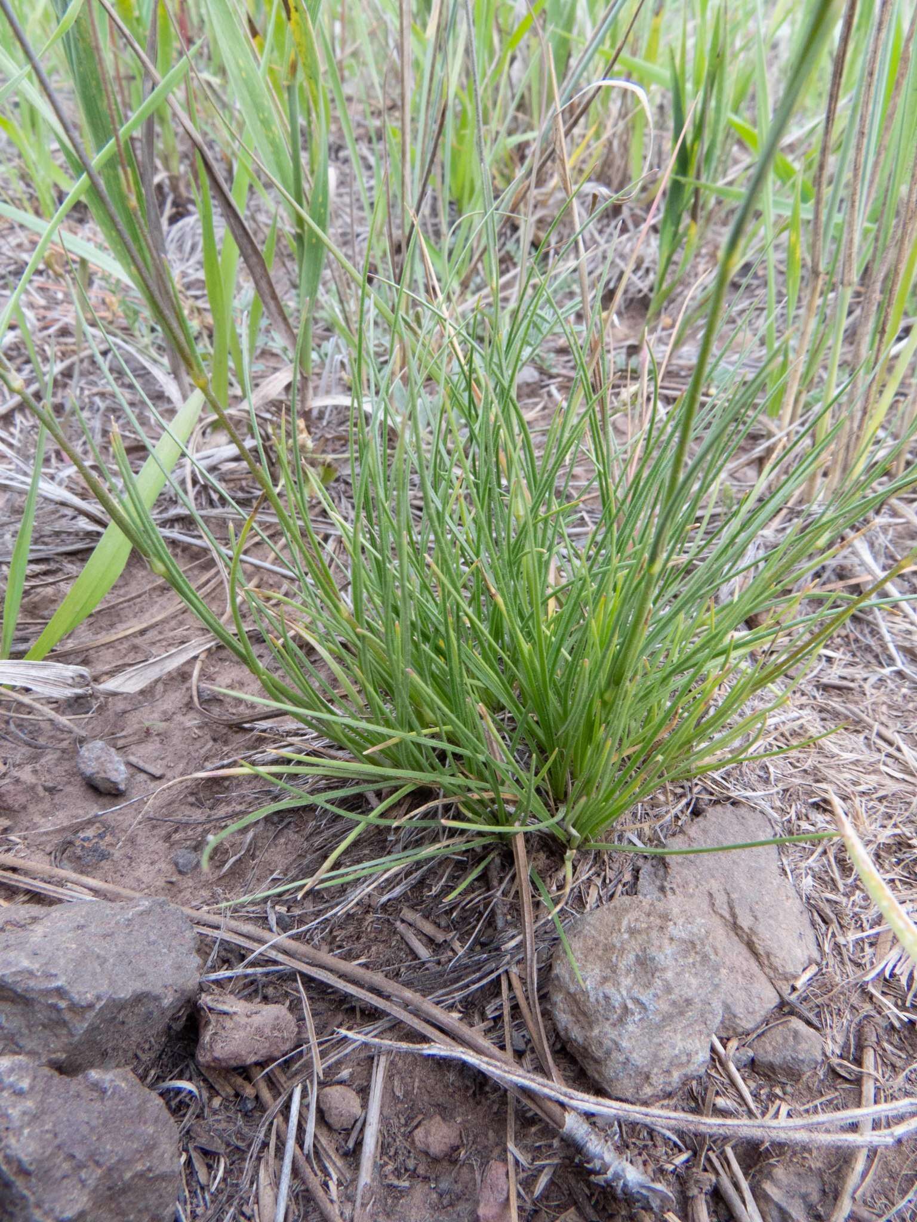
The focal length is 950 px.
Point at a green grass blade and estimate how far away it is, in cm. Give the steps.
Pixel: (114, 539)
Edges: (38, 659), (202, 395)
Span in the image = √((202 − 38)² + (659 − 395)²) = 311 px
Real span ≈ 11.7 cm
Depth = focal length × real span ÷ span in the image = 950 × 11.7 ÷ 311 = 35.7 cm
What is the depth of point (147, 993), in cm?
26.4
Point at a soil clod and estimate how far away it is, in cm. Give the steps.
Pixel: (242, 1031)
Edges: (200, 1033), (297, 1030)
Span in the image = √((297 − 200)² + (1033 − 1030)²) = 97 px
Real span ≈ 2.8 cm
Depth = focal length × real span ÷ span in the image = 950 × 2.8 ÷ 97 = 27.4 cm
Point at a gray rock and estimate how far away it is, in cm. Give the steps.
Pixel: (740, 910)
Edges: (703, 815), (774, 1006)
Span in the image = √((774 − 703)² + (1006 − 815)²) = 204 px
Real span ≈ 6.3 cm
Depth = focal length × real span ÷ span in the image = 950 × 6.3 ÷ 204 = 29.3 cm
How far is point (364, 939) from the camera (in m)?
0.30
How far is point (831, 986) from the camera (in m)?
0.29
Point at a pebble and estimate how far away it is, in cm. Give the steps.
Pixel: (787, 1051)
Edges: (754, 1060), (821, 1041)
Span in the image = √((821 − 754)² + (1060 − 1041)²) = 70 px
Real span ≈ 2.0 cm
Depth = focal length × real span ÷ span in the image = 950 × 2.0 ÷ 70 = 27.1 cm
